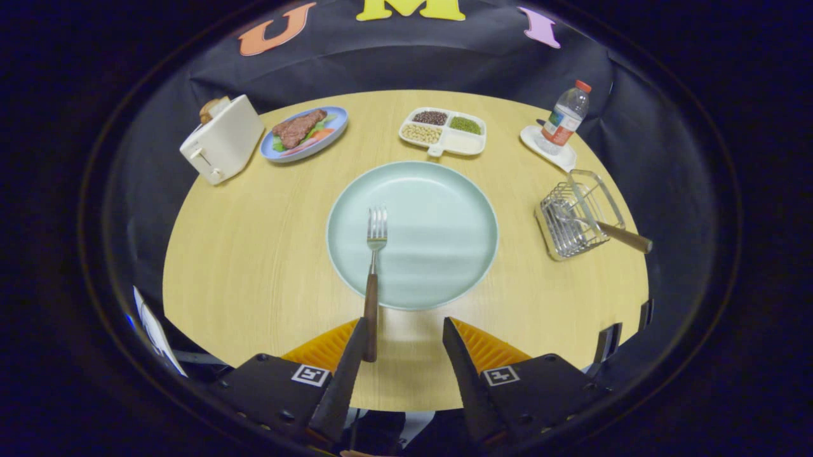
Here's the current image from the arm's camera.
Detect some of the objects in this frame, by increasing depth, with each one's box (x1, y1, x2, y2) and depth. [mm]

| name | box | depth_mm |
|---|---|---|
| light green plate | [326, 161, 499, 310] | 254 |
| fork with wooden handle | [362, 208, 387, 362] | 256 |
| cooked steak | [272, 109, 326, 149] | 319 |
| white divided tray | [399, 107, 487, 157] | 331 |
| white small tray | [520, 125, 577, 173] | 333 |
| blue oval plate | [260, 106, 348, 162] | 362 |

